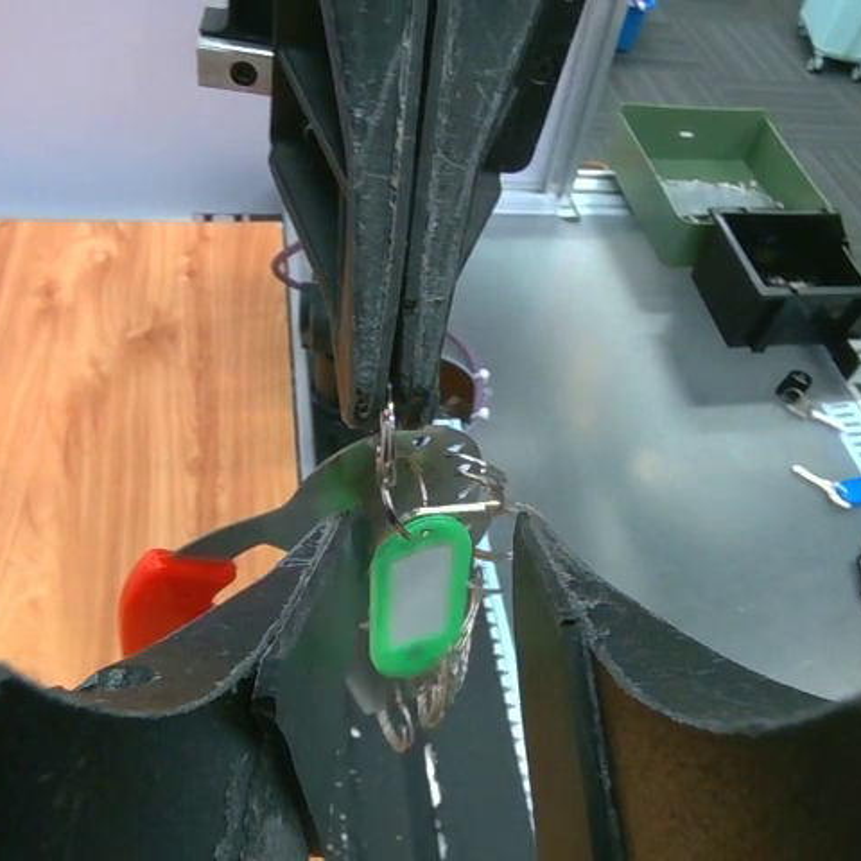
Which of the two, the green bin or the bright green tag, is further from the camera? the green bin
Looking at the bright green tag, how wide is it? (Unit: centimetres) about 2cm
Determine the distance from the green bin seen at (702, 160) to the bright green tag seen at (422, 564). (Unit: centimetres) about 92cm
